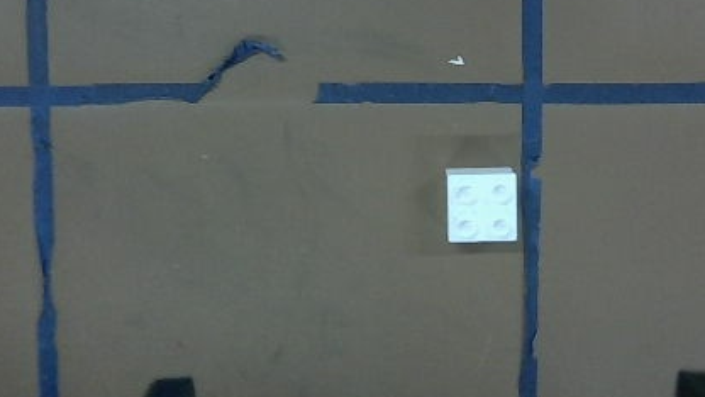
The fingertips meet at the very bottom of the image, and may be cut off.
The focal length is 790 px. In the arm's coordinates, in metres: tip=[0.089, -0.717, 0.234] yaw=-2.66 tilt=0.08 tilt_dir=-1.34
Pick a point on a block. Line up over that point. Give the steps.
Block: pixel (480, 190)
Spot straight below the gripper: (390, 213)
Gap right in the image ≈ 0.040 m
Gap up in the image ≈ 0.013 m
Image right, in the arm's axes = (cos(yaw), sin(yaw)) = (cos(-2.66), sin(-2.66)) = (-0.886, -0.463)
Image up, in the arm's axes = (-sin(yaw), cos(yaw)) = (0.463, -0.886)
Move = gap right × image right + gap up × image up = 0.040 × (-0.886, -0.463) + 0.013 × (0.463, -0.886) = (-0.029, -0.030) m
Goal = tip + move = (0.089, -0.717) + (-0.029, -0.030) = (0.060, -0.747) m
Distance to move = √((-0.029)² + (-0.030)²) = 0.042 m
Lined up before moving (within 0.02 m)? 0.042 ≥ 0.02, so no
